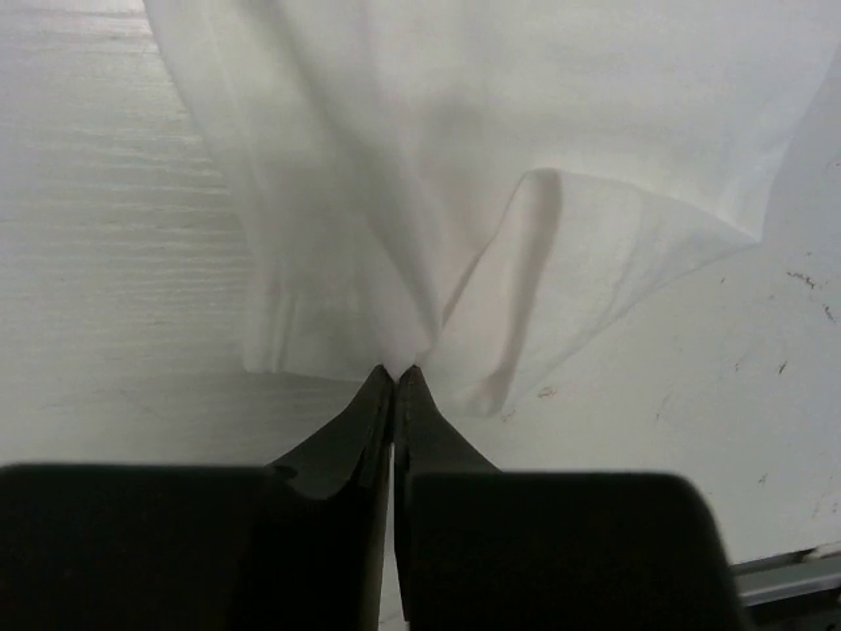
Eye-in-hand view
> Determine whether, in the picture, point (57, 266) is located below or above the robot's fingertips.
Point (57, 266) appears above the robot's fingertips in the picture.
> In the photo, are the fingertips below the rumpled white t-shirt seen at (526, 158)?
Yes.
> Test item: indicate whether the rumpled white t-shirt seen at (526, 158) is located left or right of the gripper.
That's right.
